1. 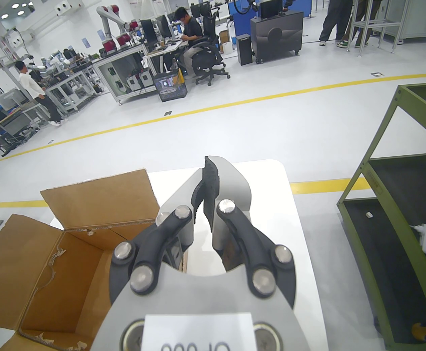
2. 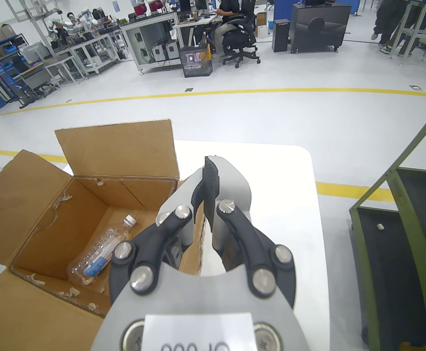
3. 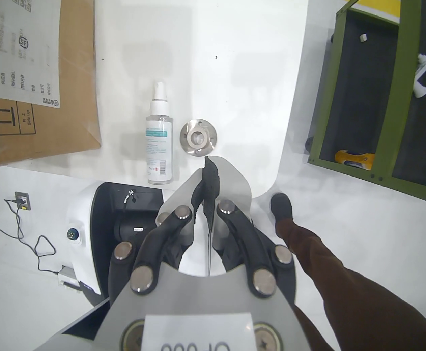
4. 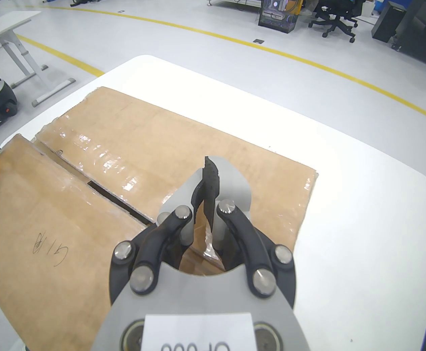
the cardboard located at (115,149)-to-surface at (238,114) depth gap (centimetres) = 25
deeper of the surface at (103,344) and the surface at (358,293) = surface at (358,293)
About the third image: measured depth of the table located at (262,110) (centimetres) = 24
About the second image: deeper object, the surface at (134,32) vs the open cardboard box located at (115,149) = surface at (134,32)
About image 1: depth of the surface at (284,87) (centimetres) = 224
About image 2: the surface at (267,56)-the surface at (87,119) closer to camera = surface at (87,119)
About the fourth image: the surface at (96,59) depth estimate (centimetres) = 172
